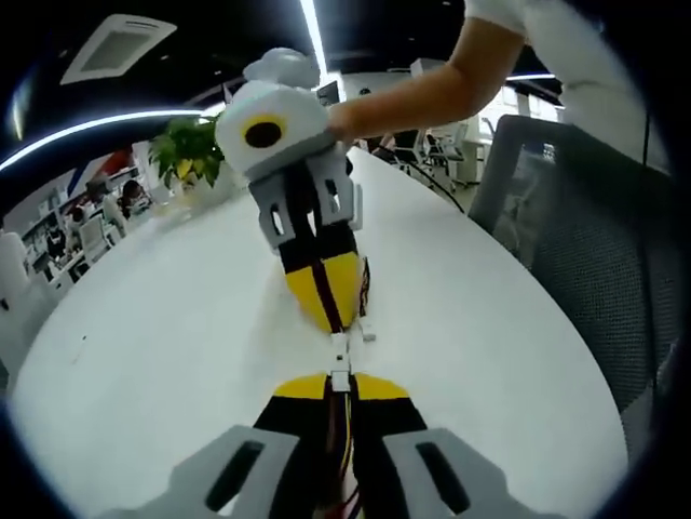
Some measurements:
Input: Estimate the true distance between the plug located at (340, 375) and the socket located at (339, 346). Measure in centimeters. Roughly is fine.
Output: 2 centimetres
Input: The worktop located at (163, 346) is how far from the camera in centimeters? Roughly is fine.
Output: 16 centimetres
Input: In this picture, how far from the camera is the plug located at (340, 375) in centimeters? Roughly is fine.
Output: 12 centimetres
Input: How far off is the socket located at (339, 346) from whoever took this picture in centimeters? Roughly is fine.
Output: 14 centimetres
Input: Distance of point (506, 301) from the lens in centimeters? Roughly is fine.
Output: 15 centimetres
